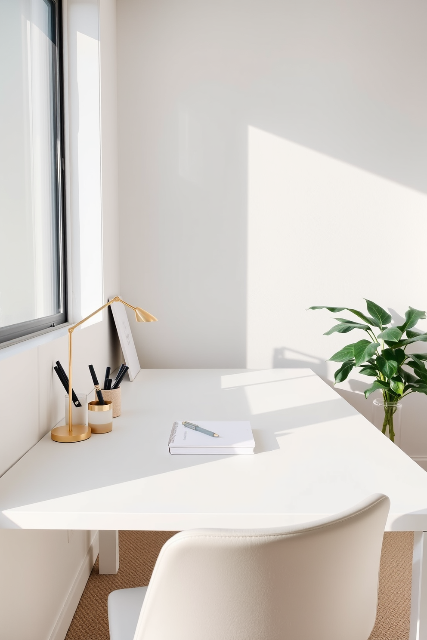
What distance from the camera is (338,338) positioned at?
8.50 ft

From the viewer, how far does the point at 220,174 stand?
2.49 m

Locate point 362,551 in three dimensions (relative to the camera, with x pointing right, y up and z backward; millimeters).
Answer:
(211, -328, -708)

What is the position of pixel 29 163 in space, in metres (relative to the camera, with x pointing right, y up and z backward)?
(-0.60, 0.51, -1.64)

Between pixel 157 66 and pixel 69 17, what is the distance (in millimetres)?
562

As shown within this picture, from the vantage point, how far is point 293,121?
2482 mm

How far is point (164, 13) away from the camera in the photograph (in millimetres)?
2418

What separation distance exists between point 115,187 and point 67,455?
1.54 metres

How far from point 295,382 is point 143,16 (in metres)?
1.89

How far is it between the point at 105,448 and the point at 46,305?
2.41 ft

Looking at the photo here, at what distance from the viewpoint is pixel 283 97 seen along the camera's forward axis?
2471mm

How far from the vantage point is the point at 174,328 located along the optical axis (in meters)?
2.55

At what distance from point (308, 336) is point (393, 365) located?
20.4 inches

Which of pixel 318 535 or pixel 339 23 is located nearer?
pixel 318 535

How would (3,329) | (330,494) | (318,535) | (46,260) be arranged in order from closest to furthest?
(318,535)
(330,494)
(3,329)
(46,260)

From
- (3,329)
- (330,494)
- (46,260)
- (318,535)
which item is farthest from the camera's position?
(46,260)

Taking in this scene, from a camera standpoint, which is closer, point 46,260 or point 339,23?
point 46,260

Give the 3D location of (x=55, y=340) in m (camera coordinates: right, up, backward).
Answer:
(-0.45, -0.06, -1.42)

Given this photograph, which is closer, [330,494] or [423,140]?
[330,494]

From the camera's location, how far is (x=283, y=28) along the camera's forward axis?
244 centimetres

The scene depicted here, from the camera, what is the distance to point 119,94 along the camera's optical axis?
246cm

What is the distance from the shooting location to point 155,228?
2504mm

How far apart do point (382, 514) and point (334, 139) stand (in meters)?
2.17
